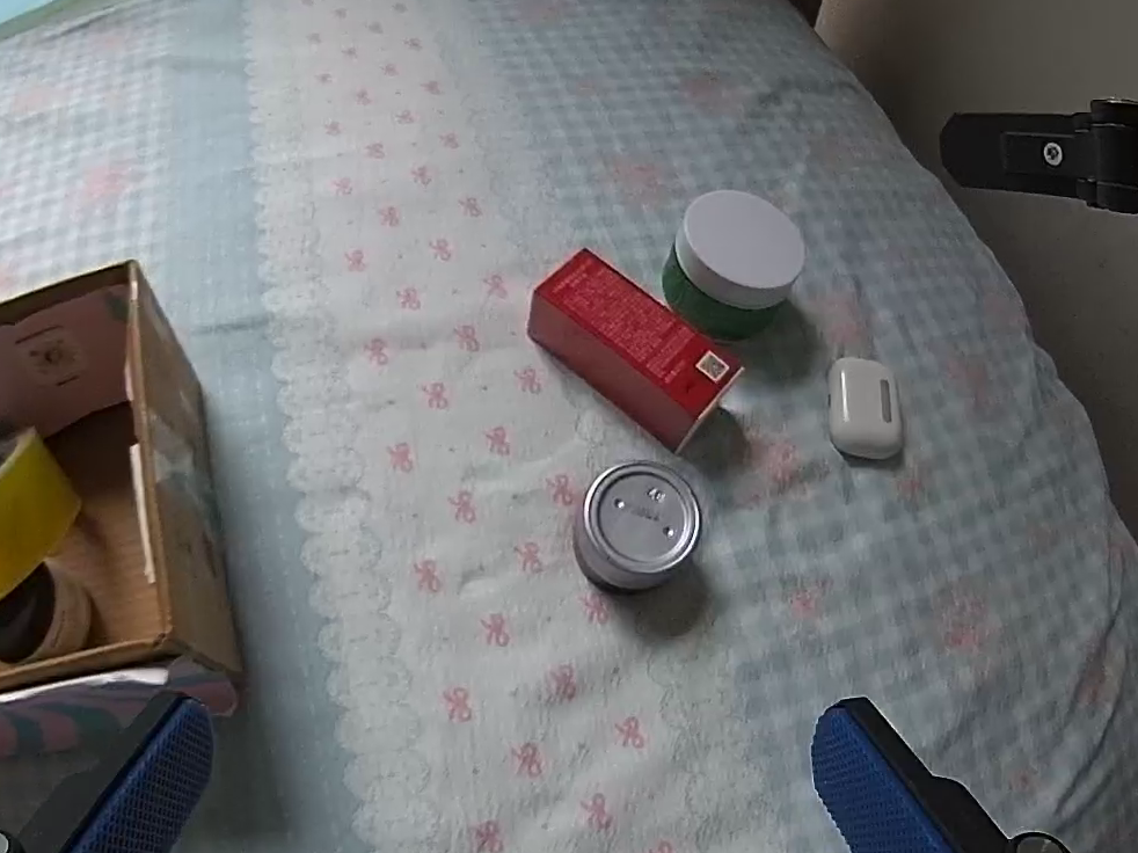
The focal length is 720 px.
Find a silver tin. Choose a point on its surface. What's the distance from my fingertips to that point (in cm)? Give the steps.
Where the fingertips would meet: pixel (515, 682), depth ≈ 13.1 cm
Silver tin: pixel (639, 525), depth ≈ 30.3 cm
Ahead = object depth − fingertip depth = 30.3 − 13.1 = 17.2 cm
Right of the fingertips ≈ 5.2 cm
Down from the fingertips ≈ -2.2 cm
Straight-line distance = √(ahead² + right² + down²) = √(17.2² + 5.2² + (-2.2)²) = 18.1 cm
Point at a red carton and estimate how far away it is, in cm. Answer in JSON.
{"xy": [633, 345], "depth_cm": 33.0}
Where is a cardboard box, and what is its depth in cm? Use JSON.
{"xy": [169, 485], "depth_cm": 24.8}
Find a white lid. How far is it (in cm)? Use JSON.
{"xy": [737, 264], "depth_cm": 33.7}
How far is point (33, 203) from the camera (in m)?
0.383
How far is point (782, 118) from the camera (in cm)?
45.8
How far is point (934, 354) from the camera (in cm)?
38.6
